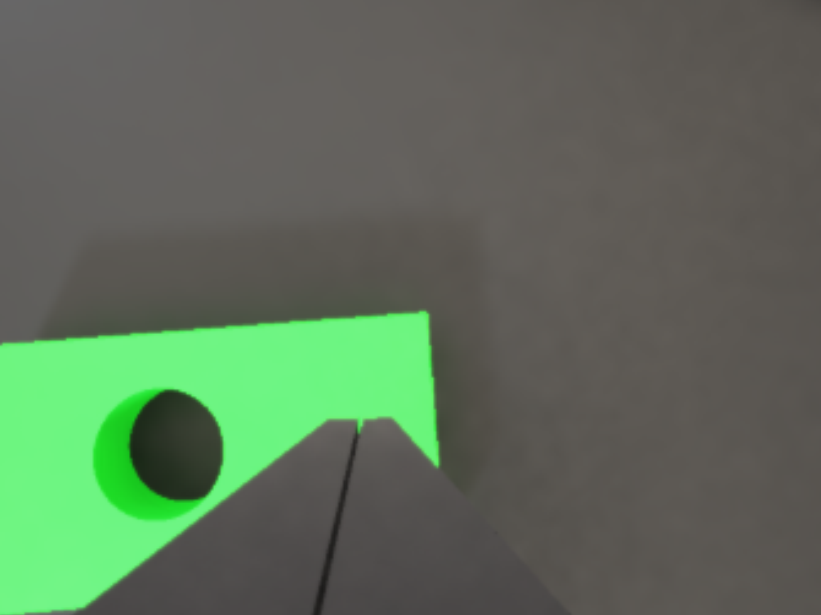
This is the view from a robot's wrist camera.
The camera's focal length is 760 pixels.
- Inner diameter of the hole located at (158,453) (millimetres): 35
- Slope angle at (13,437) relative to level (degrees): 0
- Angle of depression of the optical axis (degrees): 86
